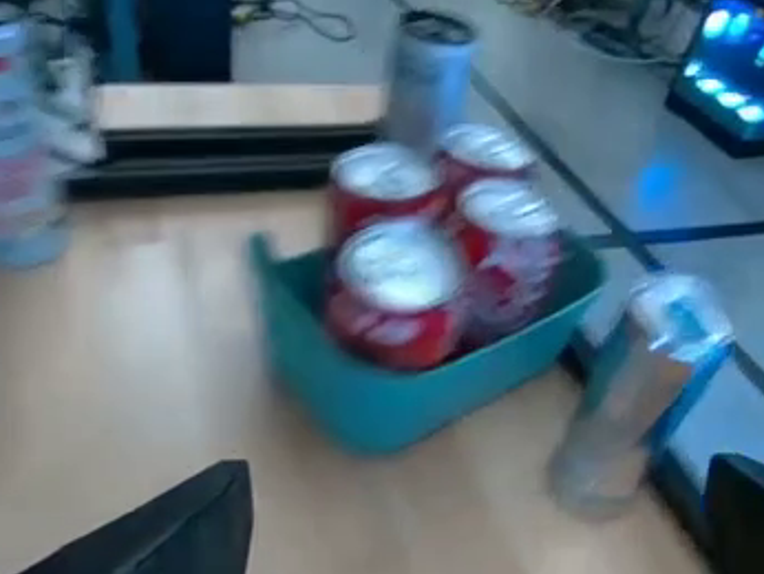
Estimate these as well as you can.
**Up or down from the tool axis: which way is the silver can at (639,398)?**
down

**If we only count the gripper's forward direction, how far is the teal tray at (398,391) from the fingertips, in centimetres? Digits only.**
23.5

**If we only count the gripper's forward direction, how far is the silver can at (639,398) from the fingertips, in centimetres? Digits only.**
22.5

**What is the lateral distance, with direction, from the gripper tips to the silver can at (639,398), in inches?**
3.8 to the right

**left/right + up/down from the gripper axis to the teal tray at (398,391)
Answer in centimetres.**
2.0 to the left, 7.7 down

